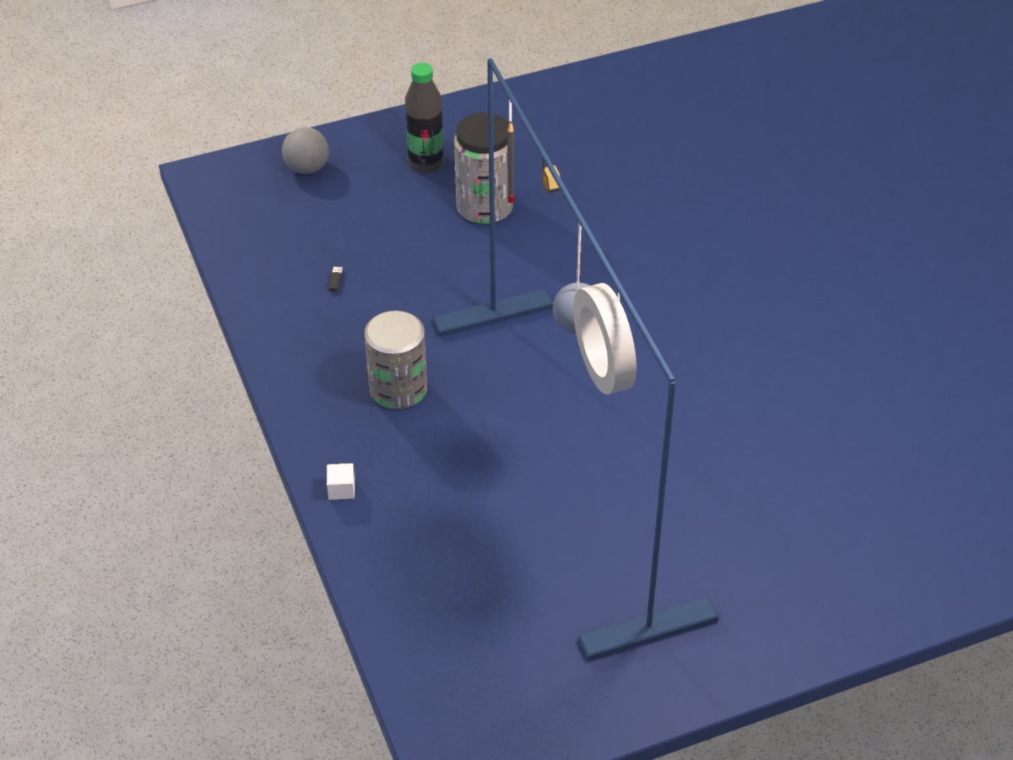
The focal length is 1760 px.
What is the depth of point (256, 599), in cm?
305.1
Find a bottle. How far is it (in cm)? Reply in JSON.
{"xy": [424, 121], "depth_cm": 247.2}
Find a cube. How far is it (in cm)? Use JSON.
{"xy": [340, 481], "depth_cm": 211.1}
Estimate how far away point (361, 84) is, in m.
4.030
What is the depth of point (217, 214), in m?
2.483
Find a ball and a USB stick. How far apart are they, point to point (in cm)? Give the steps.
Ball: at (305, 150), depth ≈ 249.3 cm
USB stick: at (335, 279), depth ≈ 237.9 cm
Offset across the image ≈ 19.7 cm
Depth offset = 249.3 - 237.9 = 11.4 cm
Distance = sqrt(offset across the image^2 + depth offset^2) = sqrt(19.7^2 + 11.4^2) = 22.8 cm
